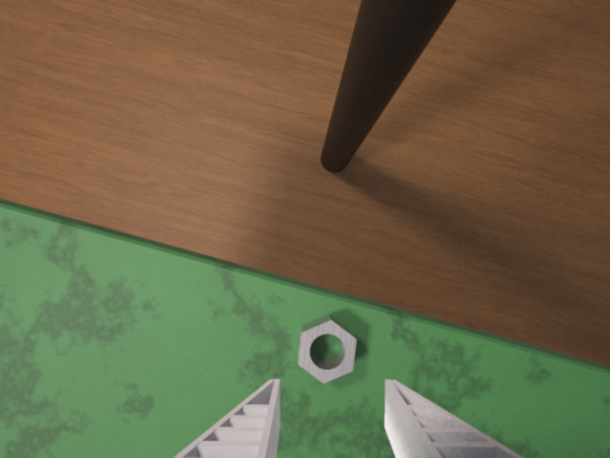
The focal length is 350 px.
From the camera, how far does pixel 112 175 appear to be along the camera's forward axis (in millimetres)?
1088

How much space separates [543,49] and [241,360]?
4.509 ft

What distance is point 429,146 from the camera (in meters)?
1.107

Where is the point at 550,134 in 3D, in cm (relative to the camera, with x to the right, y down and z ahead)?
(78.1, -30.1, 111.4)

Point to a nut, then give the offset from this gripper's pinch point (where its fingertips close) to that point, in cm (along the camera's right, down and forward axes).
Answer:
[332, 364], offset (0.7, 2.1, 8.8)

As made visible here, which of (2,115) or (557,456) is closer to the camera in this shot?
(557,456)

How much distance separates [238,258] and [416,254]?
0.556 metres

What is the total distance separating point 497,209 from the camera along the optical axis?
3.627 feet

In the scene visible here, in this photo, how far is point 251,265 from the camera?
3.572 ft

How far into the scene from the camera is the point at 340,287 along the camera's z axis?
3.580 ft

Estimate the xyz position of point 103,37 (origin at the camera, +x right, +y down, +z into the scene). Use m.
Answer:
(-0.632, -0.600, 1.099)

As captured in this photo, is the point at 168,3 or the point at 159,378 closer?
the point at 159,378

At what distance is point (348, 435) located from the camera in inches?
8.65

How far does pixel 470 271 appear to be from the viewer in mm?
1099

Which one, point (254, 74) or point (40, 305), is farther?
point (254, 74)

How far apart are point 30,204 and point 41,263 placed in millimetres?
1106

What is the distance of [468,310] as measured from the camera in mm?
1096

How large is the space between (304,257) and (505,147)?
726mm
